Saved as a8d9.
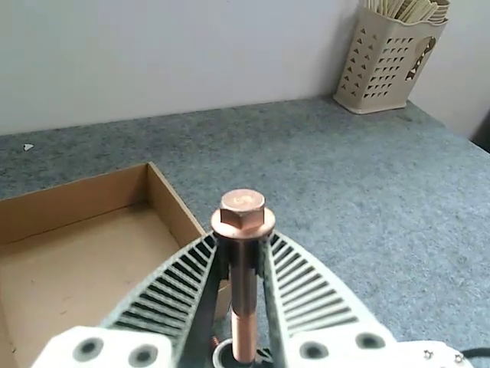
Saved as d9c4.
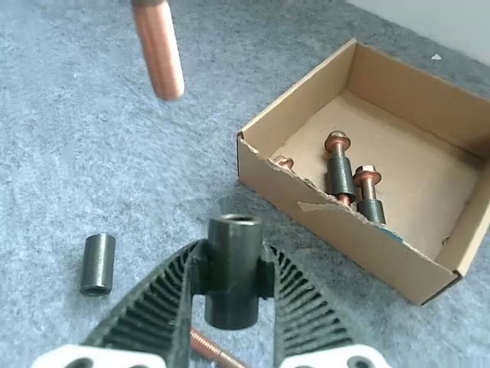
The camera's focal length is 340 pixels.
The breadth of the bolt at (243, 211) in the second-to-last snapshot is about 1.5 cm.
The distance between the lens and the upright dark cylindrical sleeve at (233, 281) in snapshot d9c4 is 11.4 cm.
